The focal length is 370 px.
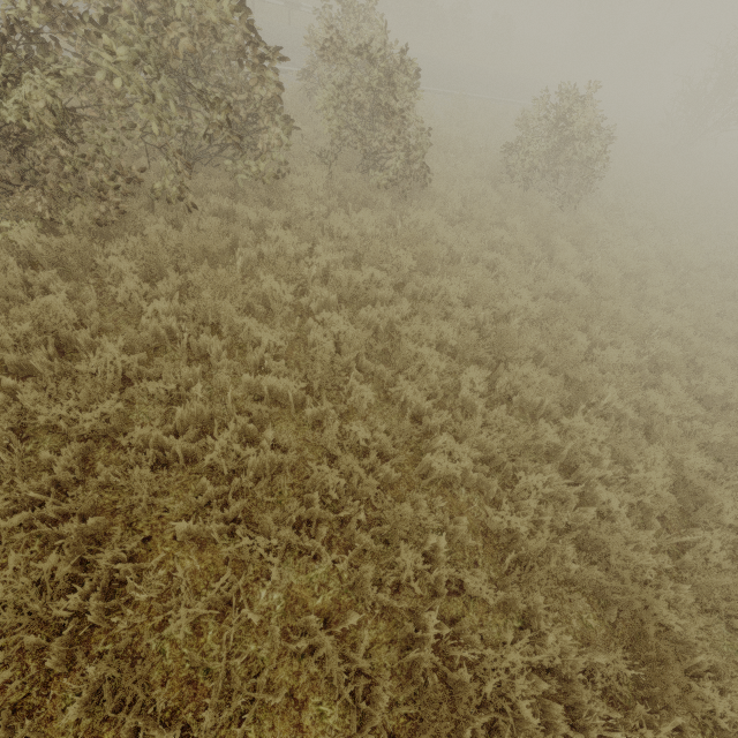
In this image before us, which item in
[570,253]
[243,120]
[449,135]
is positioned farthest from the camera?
[449,135]

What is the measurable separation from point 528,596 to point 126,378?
199 inches

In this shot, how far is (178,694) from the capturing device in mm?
2811

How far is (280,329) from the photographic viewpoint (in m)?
5.21

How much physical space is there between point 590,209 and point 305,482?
12820 millimetres

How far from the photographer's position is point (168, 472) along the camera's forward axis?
3.82 m

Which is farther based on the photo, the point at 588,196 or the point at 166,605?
the point at 588,196

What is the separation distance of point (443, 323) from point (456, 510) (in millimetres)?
2884

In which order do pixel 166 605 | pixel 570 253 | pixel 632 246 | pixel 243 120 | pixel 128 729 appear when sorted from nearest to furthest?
pixel 128 729 < pixel 166 605 < pixel 243 120 < pixel 570 253 < pixel 632 246

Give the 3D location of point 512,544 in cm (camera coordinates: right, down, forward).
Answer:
(161, 197, 413)

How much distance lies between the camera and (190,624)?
309cm

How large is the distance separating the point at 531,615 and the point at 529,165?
11.4 metres

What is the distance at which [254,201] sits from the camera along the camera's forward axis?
7531 millimetres

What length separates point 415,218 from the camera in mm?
7828

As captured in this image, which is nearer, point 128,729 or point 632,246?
point 128,729

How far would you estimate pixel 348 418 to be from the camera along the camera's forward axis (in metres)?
4.81

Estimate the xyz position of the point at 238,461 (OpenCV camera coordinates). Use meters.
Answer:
(-1.37, 0.97, 3.87)

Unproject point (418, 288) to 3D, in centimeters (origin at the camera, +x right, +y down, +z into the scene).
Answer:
(89, -146, 672)

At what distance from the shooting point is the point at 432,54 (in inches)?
972

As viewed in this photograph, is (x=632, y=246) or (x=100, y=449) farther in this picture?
(x=632, y=246)

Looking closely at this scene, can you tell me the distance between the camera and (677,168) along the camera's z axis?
20.5 m

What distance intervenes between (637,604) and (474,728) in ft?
6.44
